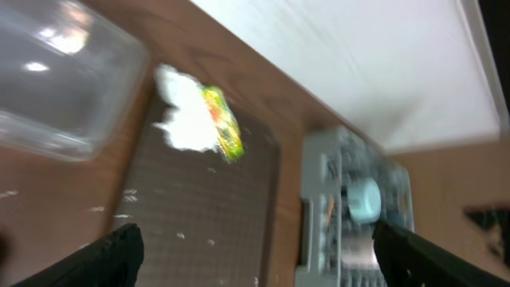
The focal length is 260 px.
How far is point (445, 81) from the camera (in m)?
0.63
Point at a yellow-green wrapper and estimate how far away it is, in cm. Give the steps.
Position in the image: (223, 126)
Edges: (213, 86), (235, 159)
Span in pixels = sqrt((235 - 213)^2 + (159 - 86)^2) = 76 px
True span: about 14.2 cm
Distance = focal length * true span / span in pixels = 260 * 14.2 / 76 = 48.6 cm
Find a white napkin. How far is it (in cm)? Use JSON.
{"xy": [185, 119], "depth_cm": 42.9}
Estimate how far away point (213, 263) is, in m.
0.42
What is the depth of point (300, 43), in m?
0.56
